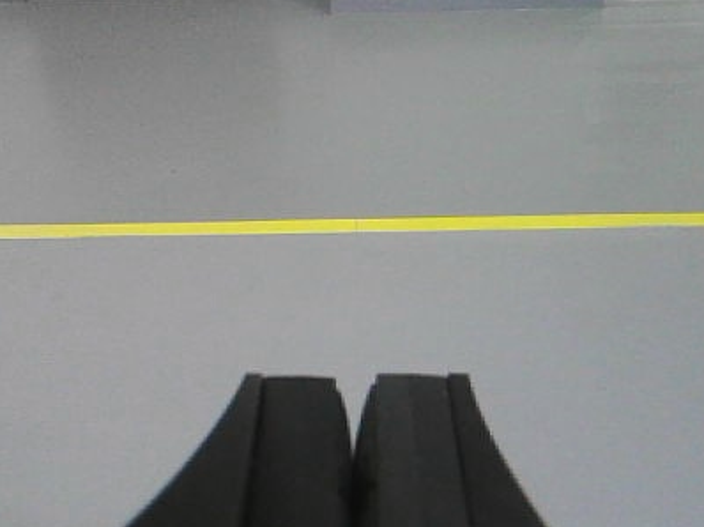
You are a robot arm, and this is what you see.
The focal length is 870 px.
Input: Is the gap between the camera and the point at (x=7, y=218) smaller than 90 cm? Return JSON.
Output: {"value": false}
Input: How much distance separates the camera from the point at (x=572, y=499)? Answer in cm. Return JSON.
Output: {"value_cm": 122.4}
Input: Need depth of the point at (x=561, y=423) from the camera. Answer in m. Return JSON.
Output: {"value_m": 1.344}
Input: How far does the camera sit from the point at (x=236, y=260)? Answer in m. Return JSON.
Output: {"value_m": 1.749}
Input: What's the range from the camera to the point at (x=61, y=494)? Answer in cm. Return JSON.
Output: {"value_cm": 127.1}
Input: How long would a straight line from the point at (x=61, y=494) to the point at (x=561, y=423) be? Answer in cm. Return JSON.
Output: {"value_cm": 73.7}
